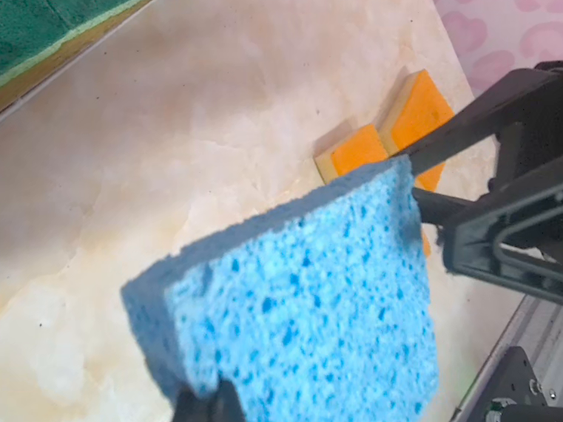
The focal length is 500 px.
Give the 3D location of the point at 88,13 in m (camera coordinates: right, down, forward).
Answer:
(-0.104, -0.099, 0.243)

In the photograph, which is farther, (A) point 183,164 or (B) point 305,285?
(A) point 183,164

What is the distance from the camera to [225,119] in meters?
0.34

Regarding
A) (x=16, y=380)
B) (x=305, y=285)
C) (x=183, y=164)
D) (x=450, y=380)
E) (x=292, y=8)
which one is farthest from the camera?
(x=450, y=380)

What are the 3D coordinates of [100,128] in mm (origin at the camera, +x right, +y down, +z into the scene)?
(-106, -45, 274)

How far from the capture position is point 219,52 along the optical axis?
353mm

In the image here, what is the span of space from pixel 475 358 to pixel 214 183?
1.040 feet

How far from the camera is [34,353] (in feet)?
0.76

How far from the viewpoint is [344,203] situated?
13.4cm

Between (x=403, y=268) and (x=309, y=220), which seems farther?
(x=403, y=268)

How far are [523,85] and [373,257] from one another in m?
0.10

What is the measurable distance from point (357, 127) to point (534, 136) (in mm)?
261

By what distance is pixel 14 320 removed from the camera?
22.6 centimetres

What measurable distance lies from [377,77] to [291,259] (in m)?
0.42

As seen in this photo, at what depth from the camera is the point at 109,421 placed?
25.3cm

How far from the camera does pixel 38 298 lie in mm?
235

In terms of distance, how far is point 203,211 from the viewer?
1.041ft

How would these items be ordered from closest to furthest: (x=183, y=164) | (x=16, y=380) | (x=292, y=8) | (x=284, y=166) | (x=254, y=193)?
(x=16, y=380)
(x=183, y=164)
(x=254, y=193)
(x=284, y=166)
(x=292, y=8)

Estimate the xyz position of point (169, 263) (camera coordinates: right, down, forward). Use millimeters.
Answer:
(-22, 9, 96)

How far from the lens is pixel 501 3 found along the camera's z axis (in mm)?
661

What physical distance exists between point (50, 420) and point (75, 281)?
5.8cm

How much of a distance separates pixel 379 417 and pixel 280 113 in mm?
271

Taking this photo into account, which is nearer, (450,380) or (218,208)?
(218,208)
